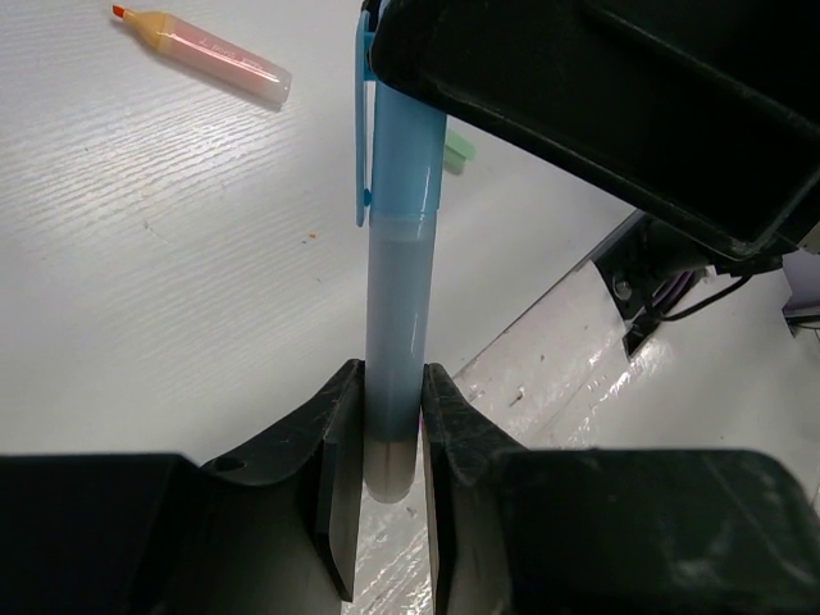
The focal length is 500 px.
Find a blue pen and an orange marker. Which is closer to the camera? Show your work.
Blue pen: pixel (402, 195), depth ≈ 10.0 cm
Orange marker: pixel (169, 35), depth ≈ 29.1 cm
Comparison: 10.0 < 29.1
Answer: blue pen
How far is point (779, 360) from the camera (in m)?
0.706
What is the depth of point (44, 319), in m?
0.246
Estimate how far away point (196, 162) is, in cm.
29.9
